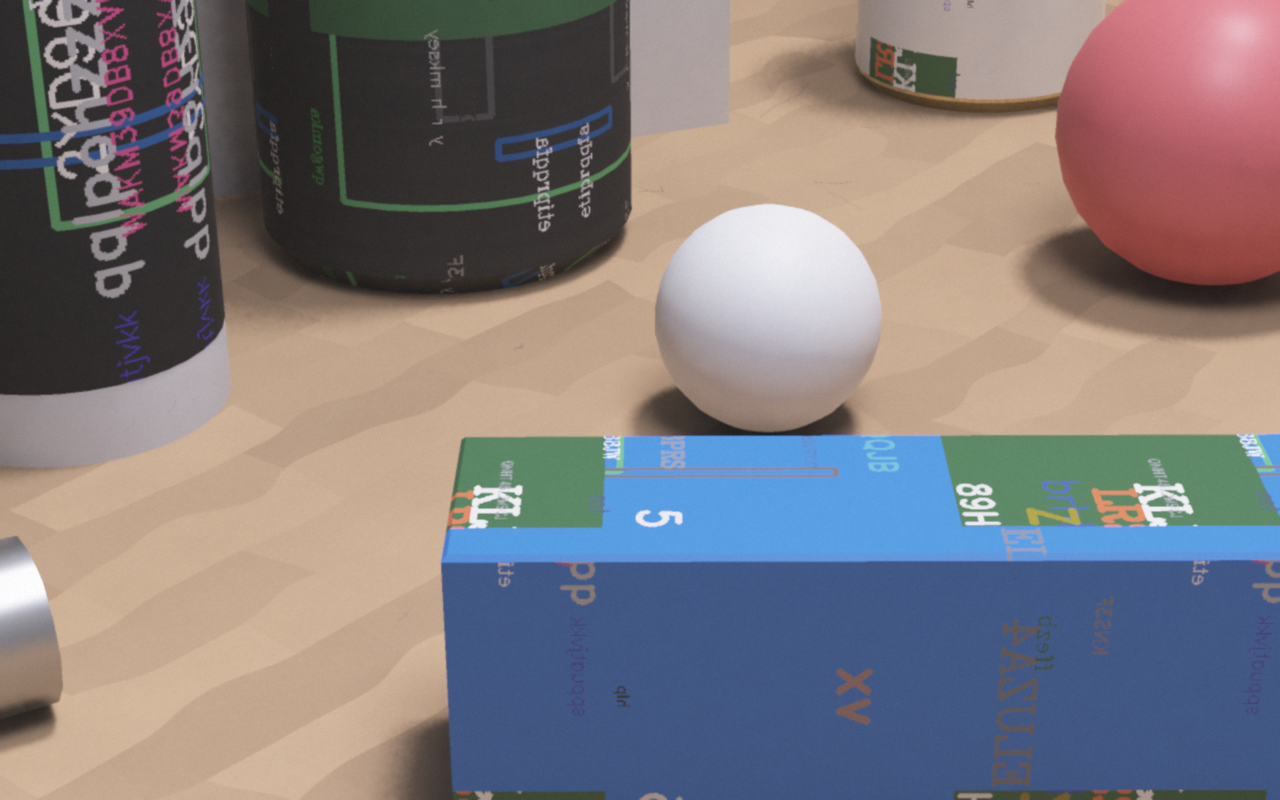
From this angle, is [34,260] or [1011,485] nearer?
[1011,485]

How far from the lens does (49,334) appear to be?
0.423 meters

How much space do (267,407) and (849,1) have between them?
0.307m

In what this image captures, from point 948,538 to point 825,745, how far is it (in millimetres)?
34

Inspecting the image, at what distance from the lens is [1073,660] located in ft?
1.031

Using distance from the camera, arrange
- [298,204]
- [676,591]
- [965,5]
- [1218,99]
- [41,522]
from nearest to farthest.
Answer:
[676,591] < [41,522] < [1218,99] < [298,204] < [965,5]

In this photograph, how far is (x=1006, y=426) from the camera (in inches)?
17.59

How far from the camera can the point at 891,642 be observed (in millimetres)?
313

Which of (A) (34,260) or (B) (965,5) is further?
(B) (965,5)

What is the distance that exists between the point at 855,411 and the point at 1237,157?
0.308 feet

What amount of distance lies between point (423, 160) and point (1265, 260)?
0.577 feet

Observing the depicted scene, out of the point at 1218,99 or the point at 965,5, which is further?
the point at 965,5

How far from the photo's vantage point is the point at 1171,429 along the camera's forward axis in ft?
1.461

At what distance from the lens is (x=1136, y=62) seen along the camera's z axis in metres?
0.476

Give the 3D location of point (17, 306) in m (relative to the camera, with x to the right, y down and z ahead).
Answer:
(-0.112, -0.017, 0.420)

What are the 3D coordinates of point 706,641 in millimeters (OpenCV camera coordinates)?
(9, 32, 313)

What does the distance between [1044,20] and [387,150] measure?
19.7 centimetres

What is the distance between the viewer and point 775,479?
0.327 metres

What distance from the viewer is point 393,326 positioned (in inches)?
19.33

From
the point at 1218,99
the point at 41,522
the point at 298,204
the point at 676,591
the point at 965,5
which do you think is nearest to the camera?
the point at 676,591

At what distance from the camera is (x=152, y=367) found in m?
0.434

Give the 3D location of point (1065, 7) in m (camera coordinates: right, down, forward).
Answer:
(0.109, -0.101, 0.599)

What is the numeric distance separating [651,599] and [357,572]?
101 millimetres
